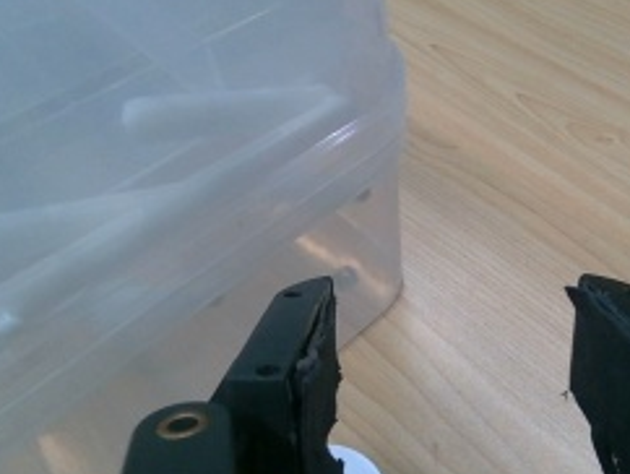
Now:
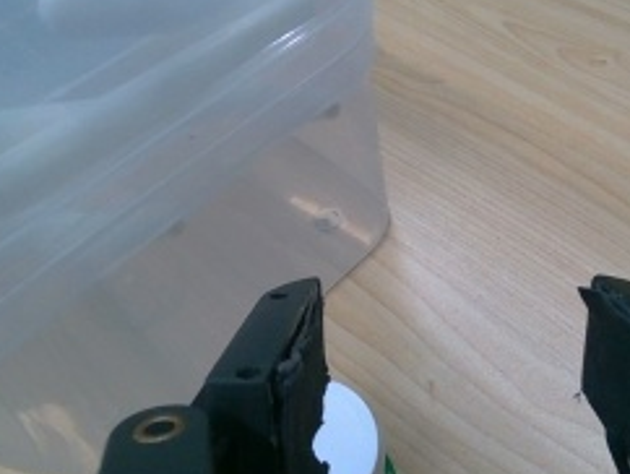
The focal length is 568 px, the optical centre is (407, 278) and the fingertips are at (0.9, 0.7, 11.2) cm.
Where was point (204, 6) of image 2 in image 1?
[264, 110]
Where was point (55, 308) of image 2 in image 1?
[107, 376]
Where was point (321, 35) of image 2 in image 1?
[364, 132]
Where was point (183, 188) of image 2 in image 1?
[229, 267]
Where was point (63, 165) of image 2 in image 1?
[129, 249]
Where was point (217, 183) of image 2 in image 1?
[259, 261]
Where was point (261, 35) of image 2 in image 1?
[312, 133]
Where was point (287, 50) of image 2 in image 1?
[333, 146]
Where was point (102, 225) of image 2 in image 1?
[156, 301]
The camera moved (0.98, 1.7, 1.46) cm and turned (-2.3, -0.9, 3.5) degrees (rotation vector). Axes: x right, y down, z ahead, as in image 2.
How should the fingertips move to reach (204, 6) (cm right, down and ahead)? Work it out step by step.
In image 1: (264, 110)
Lens distortion: small
Corrected for the turn = (264, 110) rotated by (2.3, 0.9, -3.5) degrees = (261, 95)
Parallax in y = 95 − 6 = 89 px
Pixels from centre = 95 − 278 = -183 px
Depth = (focal length × move down − pixels from centre × move ahead) / parallax = (568 × 1.7 − (-183) × 1.46) / 89 = (965.6 − (-267.18)) / 89 = 1232.78 / 89 = 13.9 cm
Right of the camera = (x − centre x) × depth / focal length = (204 − 407) × 13.9 / 568 = -5.0 cm
Down from the camera = (y − centre y) × depth / focal length = (6 − 278) × 13.9 / 568 = -6.7 cm
From the fingertips = (right, down, depth) − fingertips = (-5.0, -6.7, 13.9) − (0.9, 0.7, 11.2) = (-5.9, -7.4, 2.7) cm
Between the fingers? no
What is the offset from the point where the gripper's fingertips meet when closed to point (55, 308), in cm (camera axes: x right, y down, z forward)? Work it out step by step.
In image 1: (107, 376)
Lens distortion: small
Corrected for the turn = (107, 376) rotated by (2.3, 0.9, -3.5) degrees = (126, 370)
Parallax in x = 126 − 55 = 71 px
Pixels from centre = 126 − 407 = -281 px
Depth = (focal length × move right − pixels from centre × move ahead) / parallax = (568 × 0.98 − (-281) × 1.46) / 71 = (556.64 − (-410.26)) / 71 = 966.9 / 71 = 13.6 cm
Right of the camera = (x − centre x) × depth / focal length = (55 − 407) × 13.6 / 568 = -8.4 cm
Down from the camera = (y − centre y) × depth / focal length = (308 − 278) × 13.6 / 568 = 0.7 cm
From the fingertips = (right, down, depth) − fingertips = (-8.4, 0.7, 13.6) − (0.9, 0.7, 11.2) = (-9.3, 0.0, 2.4) cm
Between the fingers? no
